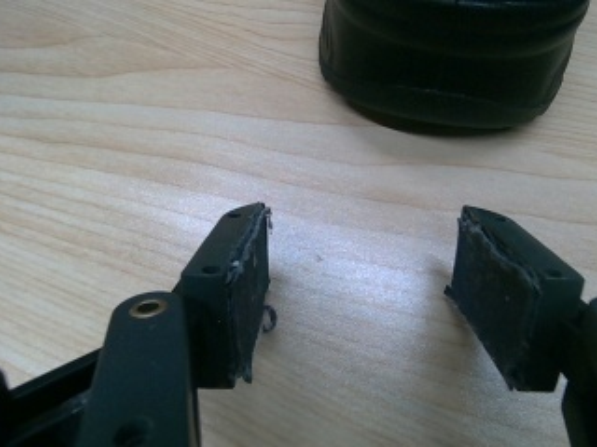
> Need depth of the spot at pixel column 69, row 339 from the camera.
10.6 centimetres
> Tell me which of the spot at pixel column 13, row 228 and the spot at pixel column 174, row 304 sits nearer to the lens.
the spot at pixel column 174, row 304
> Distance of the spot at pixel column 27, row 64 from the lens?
15.8 centimetres
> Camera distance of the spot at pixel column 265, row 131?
13.7 centimetres
